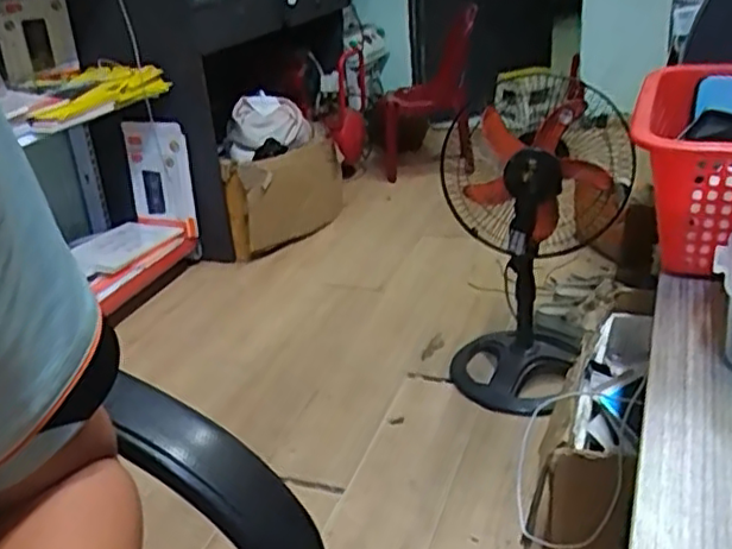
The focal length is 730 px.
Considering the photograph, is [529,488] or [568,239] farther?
[568,239]

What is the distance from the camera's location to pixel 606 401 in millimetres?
1045

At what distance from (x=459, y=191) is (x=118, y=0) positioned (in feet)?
3.864

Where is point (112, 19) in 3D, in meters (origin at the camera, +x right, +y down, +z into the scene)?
(-0.695, -0.698, 1.991)

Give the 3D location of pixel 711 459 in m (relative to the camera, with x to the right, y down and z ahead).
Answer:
(0.150, 0.080, 0.323)

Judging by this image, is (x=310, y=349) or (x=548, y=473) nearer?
(x=548, y=473)

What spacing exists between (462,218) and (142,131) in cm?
118.4

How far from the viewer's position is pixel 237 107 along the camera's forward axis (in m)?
2.499

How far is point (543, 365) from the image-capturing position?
155.6 cm

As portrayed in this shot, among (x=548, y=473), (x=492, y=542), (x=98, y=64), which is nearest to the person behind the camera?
(x=548, y=473)

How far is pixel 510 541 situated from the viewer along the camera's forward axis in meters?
1.213

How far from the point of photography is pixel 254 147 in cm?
241.3

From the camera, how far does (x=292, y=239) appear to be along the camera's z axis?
230.8 cm

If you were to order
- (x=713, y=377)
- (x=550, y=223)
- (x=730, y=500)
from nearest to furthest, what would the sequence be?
(x=730, y=500), (x=713, y=377), (x=550, y=223)

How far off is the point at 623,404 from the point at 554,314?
739mm

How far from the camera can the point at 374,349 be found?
173.5cm

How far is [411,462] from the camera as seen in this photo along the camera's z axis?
138.4cm

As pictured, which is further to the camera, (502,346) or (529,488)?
(502,346)

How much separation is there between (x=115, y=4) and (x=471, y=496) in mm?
1572

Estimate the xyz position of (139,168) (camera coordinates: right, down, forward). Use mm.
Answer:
(-681, -320, 2189)

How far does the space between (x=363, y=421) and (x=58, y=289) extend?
125.6cm

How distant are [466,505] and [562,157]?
25.03 inches

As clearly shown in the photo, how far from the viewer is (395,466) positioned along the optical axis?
4.522ft
